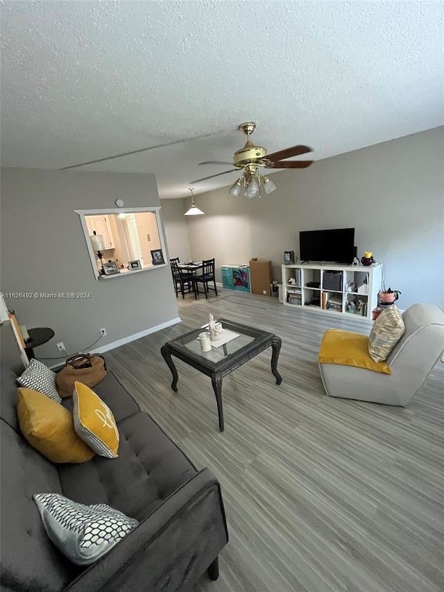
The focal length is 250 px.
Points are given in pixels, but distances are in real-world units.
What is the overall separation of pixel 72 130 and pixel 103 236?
2.27 m

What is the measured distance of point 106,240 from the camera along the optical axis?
4.18m

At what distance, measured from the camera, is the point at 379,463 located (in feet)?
5.27

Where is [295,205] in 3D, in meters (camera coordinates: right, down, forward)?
(1.36, -1.67, 4.55)

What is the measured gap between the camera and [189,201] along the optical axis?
265 inches

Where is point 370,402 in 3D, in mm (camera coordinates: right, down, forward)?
(1280, 917, 2119)

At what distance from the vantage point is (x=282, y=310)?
14.6ft

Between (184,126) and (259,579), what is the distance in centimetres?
299

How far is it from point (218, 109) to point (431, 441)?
286 cm

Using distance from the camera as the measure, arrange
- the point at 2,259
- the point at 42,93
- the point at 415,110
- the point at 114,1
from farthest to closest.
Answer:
the point at 2,259 → the point at 415,110 → the point at 42,93 → the point at 114,1

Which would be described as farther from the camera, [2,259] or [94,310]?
[94,310]

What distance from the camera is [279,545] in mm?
1268

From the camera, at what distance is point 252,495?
1.51m

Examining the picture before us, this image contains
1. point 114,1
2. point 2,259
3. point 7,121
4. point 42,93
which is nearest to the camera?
point 114,1

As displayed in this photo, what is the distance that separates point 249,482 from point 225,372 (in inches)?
28.3

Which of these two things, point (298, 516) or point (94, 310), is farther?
point (94, 310)

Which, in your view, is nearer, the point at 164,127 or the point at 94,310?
the point at 164,127

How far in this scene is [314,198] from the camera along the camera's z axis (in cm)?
425

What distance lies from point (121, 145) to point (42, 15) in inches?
57.8

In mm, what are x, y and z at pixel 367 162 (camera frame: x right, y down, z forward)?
(2093, -1918, 3531)

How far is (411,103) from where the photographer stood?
2162 mm

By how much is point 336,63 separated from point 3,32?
1690 mm

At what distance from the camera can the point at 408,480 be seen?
149 centimetres
